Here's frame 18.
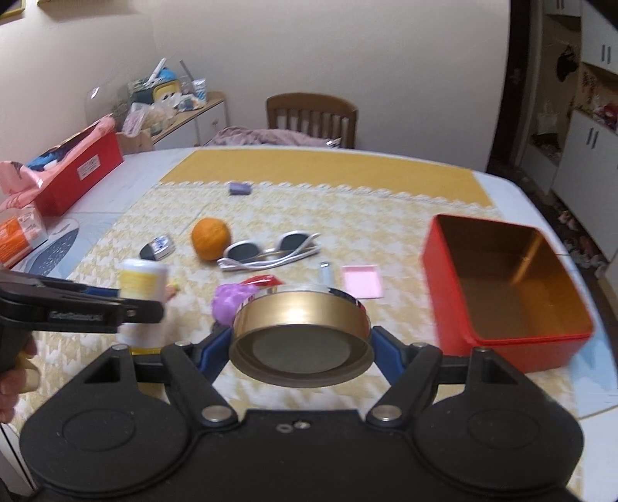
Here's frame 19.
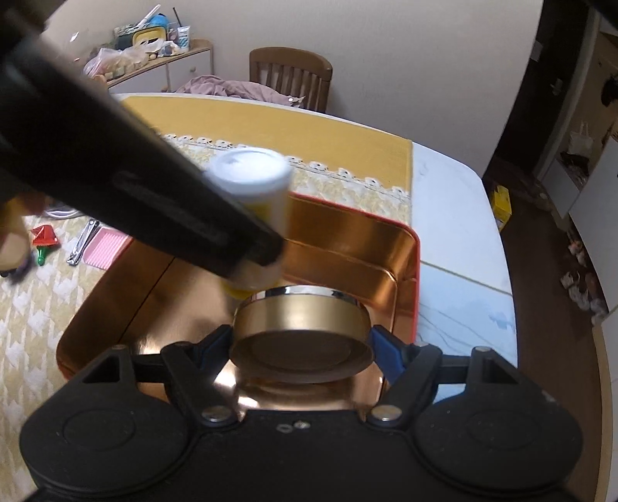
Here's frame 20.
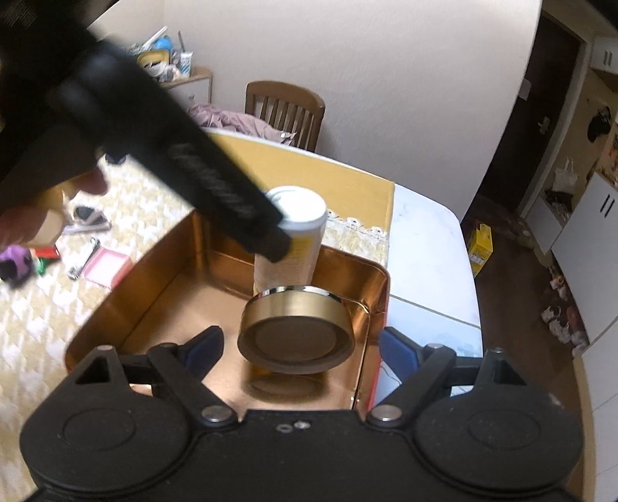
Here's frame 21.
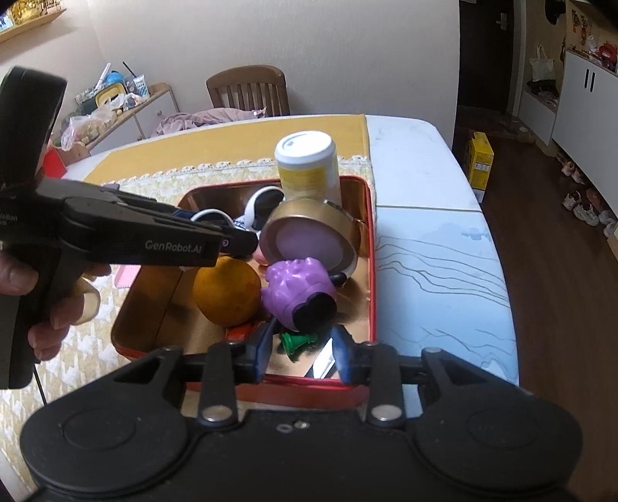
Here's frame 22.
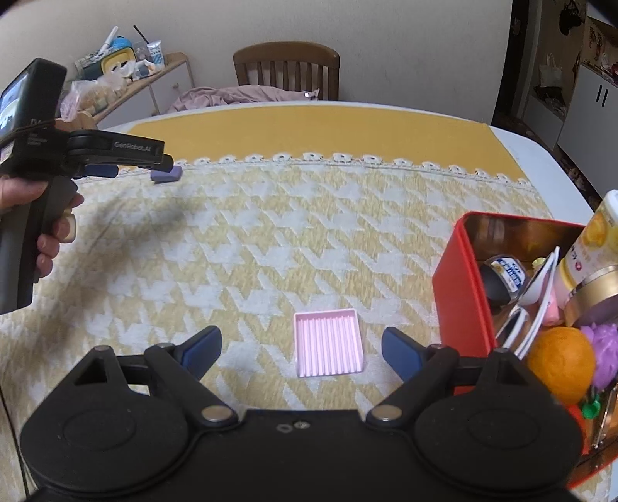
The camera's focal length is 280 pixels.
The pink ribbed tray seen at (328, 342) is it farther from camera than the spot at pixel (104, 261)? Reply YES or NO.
NO.
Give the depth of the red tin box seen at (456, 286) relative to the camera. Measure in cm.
16.3
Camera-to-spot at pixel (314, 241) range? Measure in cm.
24.4
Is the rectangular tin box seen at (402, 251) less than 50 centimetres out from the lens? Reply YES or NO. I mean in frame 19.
YES.
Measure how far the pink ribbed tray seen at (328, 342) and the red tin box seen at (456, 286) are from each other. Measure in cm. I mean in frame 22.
9.1
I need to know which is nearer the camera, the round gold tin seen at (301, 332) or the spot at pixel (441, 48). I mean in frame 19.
round gold tin seen at (301, 332)
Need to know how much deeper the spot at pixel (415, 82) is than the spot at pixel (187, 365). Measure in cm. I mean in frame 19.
80.6
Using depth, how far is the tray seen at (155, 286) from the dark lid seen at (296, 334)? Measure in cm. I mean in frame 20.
16.3
